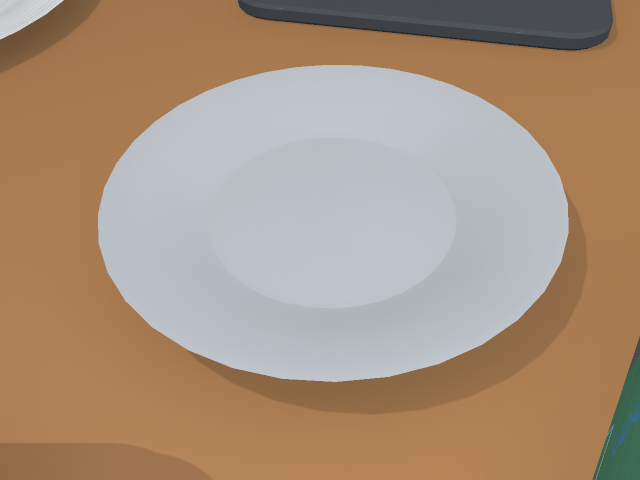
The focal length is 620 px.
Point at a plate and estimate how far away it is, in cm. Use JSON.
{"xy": [333, 223], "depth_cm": 24.0}
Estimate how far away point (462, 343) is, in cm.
18.2
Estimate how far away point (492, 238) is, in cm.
22.3
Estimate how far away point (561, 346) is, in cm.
20.2
